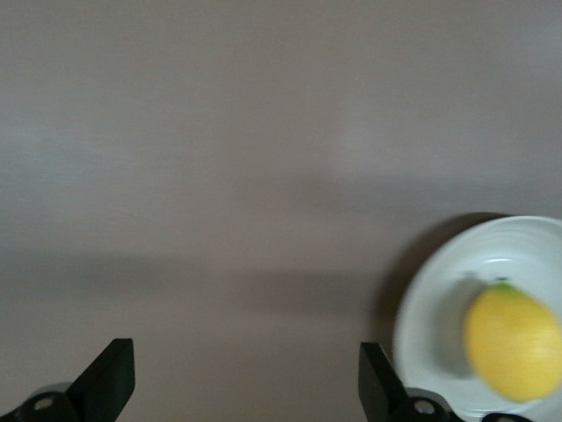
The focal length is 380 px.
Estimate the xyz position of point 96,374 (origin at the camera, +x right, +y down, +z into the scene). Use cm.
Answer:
(-5.8, 5.2, 11.9)

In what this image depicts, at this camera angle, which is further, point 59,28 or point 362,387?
point 59,28

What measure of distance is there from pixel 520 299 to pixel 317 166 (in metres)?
0.177

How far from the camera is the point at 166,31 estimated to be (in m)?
0.279

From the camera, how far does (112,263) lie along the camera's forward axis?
0.290 meters

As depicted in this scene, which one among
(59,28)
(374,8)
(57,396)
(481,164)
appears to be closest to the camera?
(57,396)

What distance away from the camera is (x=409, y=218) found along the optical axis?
0.316 metres

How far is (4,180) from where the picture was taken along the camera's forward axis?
0.899ft

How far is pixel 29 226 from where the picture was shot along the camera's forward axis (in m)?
0.279

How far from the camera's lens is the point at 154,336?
0.299 metres

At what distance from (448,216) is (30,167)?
1.077ft

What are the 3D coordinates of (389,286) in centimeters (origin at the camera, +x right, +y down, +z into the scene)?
(9.0, 6.3, 31.9)

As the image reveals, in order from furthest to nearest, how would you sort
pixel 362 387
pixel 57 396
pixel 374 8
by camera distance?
pixel 374 8 > pixel 362 387 > pixel 57 396

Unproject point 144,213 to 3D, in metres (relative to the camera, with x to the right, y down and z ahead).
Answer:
(-0.104, 0.002, 0.289)

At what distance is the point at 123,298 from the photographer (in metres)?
0.293

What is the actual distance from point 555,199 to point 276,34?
0.889 ft

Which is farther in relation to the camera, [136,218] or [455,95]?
[455,95]

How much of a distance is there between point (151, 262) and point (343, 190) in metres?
0.160

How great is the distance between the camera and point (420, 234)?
318 millimetres

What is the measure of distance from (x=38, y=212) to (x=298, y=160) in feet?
0.655

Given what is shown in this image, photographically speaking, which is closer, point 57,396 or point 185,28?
point 57,396

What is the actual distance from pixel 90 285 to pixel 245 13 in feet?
0.778

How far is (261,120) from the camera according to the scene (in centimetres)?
29.4
